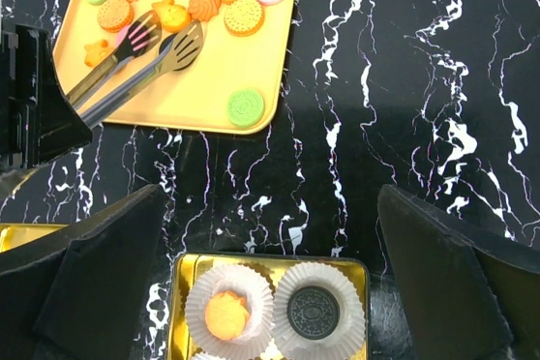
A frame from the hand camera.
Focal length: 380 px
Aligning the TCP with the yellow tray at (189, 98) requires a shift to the left.
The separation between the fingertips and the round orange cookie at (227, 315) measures 0.246 m.
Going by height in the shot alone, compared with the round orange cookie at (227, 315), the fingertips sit higher.
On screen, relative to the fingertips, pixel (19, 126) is higher.
